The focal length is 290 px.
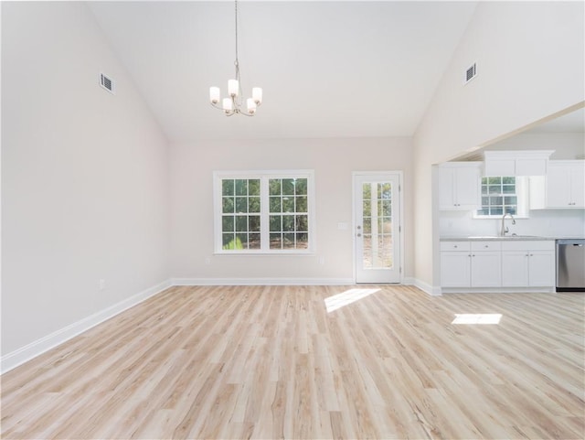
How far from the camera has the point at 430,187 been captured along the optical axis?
4.96m

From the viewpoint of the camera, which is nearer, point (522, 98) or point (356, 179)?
point (522, 98)

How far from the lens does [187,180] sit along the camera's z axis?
5.81m

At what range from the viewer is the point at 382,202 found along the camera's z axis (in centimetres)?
570

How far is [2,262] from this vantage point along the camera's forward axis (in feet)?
8.41

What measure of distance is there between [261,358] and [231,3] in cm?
415

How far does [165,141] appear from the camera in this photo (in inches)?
225

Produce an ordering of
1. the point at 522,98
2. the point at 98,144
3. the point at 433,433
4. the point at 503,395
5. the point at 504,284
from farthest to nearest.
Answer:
the point at 504,284 → the point at 98,144 → the point at 522,98 → the point at 503,395 → the point at 433,433

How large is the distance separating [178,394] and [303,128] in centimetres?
464

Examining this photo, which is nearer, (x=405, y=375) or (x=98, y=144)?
(x=405, y=375)

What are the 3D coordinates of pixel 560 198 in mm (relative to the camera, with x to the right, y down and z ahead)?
(4962, -389, 5348)

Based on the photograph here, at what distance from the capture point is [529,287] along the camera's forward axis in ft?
16.7

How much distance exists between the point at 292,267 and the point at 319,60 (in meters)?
3.63

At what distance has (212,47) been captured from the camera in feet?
13.4

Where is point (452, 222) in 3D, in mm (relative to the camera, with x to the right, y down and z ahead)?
(3105, 53, 5629)

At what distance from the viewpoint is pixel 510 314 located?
396cm

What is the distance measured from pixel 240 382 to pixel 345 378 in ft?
2.76

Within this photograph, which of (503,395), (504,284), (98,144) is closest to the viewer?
(503,395)

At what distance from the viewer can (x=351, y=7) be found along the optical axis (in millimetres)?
3682

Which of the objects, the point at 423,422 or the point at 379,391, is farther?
the point at 379,391

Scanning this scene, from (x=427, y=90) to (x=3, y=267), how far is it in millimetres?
5780

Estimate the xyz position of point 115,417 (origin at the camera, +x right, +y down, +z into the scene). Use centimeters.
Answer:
(-117, 130, 191)

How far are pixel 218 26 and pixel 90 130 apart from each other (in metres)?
2.14
